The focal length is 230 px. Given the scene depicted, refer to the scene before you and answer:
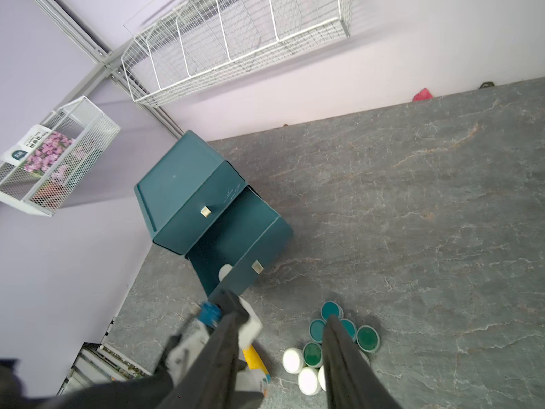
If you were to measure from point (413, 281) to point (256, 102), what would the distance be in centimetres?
60.9

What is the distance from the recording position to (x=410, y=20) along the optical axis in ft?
1.44

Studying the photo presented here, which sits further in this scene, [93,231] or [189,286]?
[93,231]

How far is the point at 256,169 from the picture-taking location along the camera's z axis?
720 mm

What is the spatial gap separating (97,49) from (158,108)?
223 mm

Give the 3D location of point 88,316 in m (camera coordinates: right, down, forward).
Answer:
(-0.536, 0.304, 0.687)

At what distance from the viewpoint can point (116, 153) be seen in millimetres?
760

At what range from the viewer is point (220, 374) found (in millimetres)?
77

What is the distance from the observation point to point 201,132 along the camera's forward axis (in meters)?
0.92

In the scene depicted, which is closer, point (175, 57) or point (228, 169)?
point (228, 169)

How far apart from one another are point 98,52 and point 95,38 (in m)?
0.04

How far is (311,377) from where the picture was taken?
0.37 metres

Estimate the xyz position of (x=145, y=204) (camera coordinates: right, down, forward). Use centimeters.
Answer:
(-25.6, 0.0, 47.0)

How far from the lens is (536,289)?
0.31 metres

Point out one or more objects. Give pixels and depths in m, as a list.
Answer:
- open teal drawer (271, 247): 0.416 m

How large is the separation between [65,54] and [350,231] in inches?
35.41

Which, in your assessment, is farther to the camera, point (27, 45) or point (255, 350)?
point (27, 45)

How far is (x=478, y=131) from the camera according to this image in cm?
45.6
